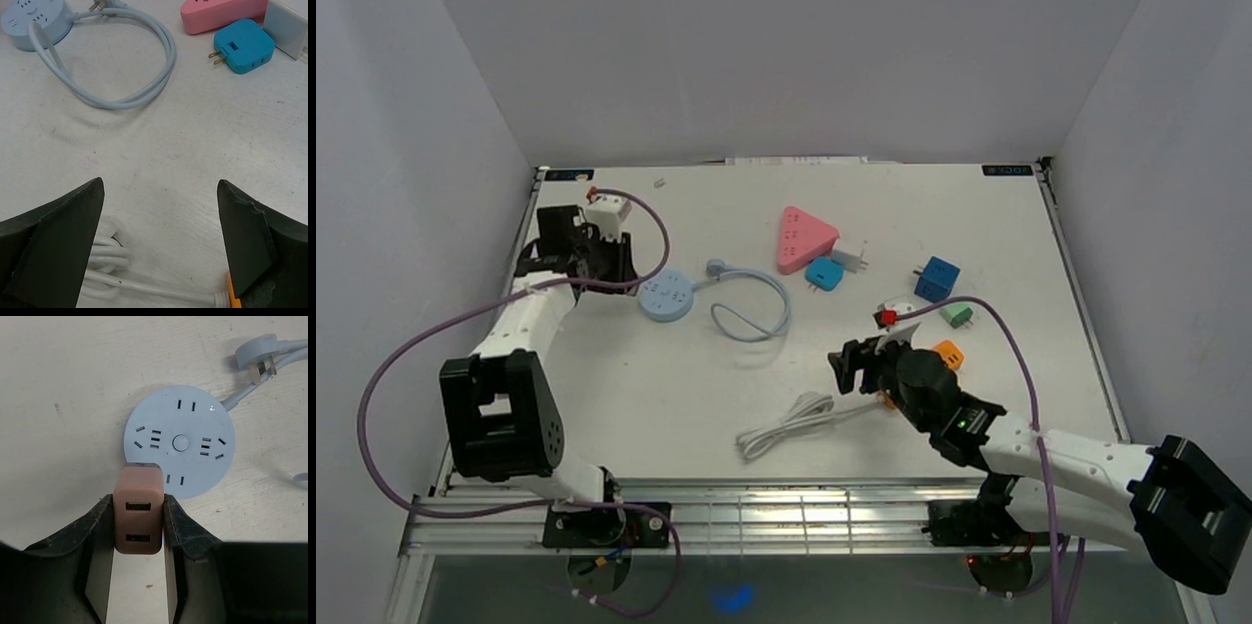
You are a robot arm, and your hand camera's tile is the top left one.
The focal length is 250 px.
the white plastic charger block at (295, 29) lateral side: right
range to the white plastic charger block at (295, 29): 0.267 m
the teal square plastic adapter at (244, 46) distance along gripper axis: 0.208 m
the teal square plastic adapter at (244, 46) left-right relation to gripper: right
